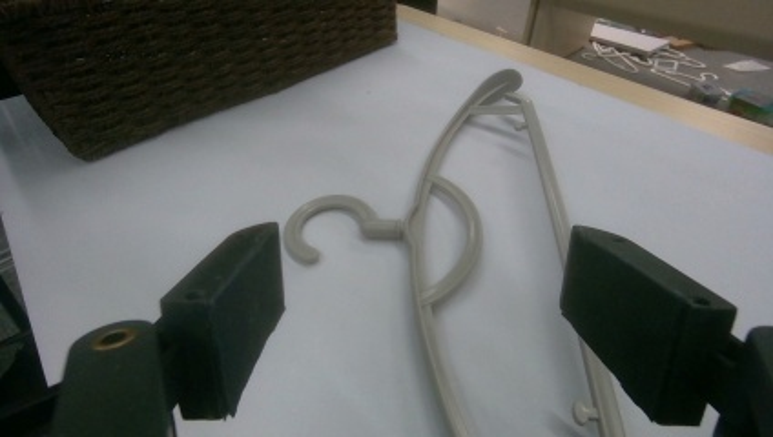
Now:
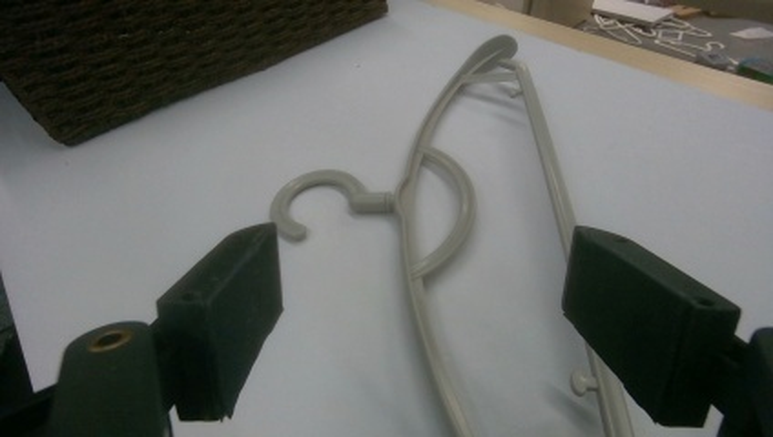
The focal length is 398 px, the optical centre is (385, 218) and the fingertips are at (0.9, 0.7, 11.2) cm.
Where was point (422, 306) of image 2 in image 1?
[431, 333]
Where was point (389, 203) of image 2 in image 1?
[399, 230]
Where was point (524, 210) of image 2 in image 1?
[528, 240]
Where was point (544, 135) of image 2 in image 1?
[547, 168]
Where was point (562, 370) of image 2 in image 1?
[564, 400]
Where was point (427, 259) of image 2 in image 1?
[436, 287]
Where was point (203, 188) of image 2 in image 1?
[217, 208]
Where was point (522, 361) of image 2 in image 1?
[526, 390]
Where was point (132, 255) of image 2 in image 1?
[145, 271]
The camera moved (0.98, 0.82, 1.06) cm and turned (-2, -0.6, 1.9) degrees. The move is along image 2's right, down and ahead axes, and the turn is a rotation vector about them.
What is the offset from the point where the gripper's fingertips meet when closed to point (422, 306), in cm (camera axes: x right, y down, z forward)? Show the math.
Match in image 1: (431, 333)
Lens distortion: small
With the camera's turn undone = (431, 333) rotated by (2, 0.6, -1.9) degrees = (438, 317)
Disparity in x = 438 - 422 = 16 px
Pixels from centre = 438 - 385 = 53 px
Depth = (focal length · move right - pixels from centre · move ahead) / disparity = (398 · 0.98 - 53 · 1.06) / 16 = (390.04 - 56.18) / 16 = 333.86 / 16 = 20.9 cm
Right of the camera = (x - centre x) · depth / focal length = (422 - 385) · 20.9 / 398 = 1.9 cm
Down from the camera = (y - centre y) · depth / focal length = (306 - 218) · 20.9 / 398 = 4.6 cm
From the fingertips = (right, down, depth) - fingertips = (1.9, 4.6, 20.9) - (0.9, 0.7, 11.2) = (1.0, 3.9, 9.7) cm
Would closing now pinch that exact spot? no
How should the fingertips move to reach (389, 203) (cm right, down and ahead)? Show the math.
Match in image 1: (399, 230)
Lens distortion: small
With the camera's turn undone = (399, 230) rotated by (2, 0.6, -1.9) degrees = (403, 216)
Disparity in x = 403 - 389 = 14 px
Pixels from centre = 403 - 385 = 18 px
Depth = (focal length · move right - pixels from centre · move ahead) / disparity = (398 · 0.98 - 18 · 1.06) / 14 = (390.04 - 19.08) / 14 = 370.96 / 14 = 26.5 cm
Right of the camera = (x - centre x) · depth / focal length = (389 - 385) · 26.5 / 398 = 0.3 cm
Down from the camera = (y - centre y) · depth / focal length = (203 - 218) · 26.5 / 398 = -1.0 cm
From the fingertips = (right, down, depth) - fingertips = (0.3, -1.0, 26.5) - (0.9, 0.7, 11.2) = (-0.6, -1.7, 15.3) cm
Would closing now pinch that exact spot? no
